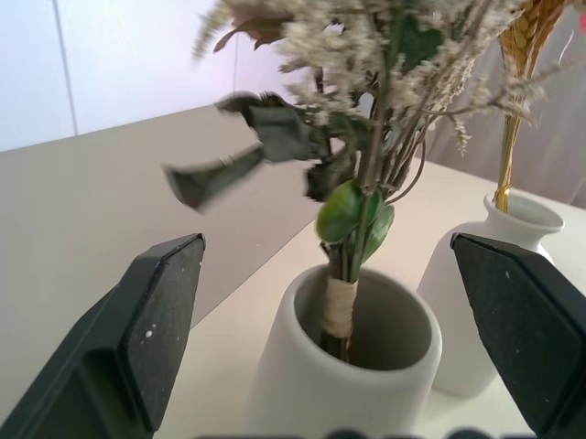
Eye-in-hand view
What's the camera depth reading for the point at x=340, y=239? Measure in centimeters. Answer: 13 cm
What's the camera depth reading for the point at x=316, y=19? Measure in centimeters. Answer: 10 cm
What's the camera depth reading for the cylinder vase seen at x=342, y=366? Measure in centimeters. Answer: 11 cm
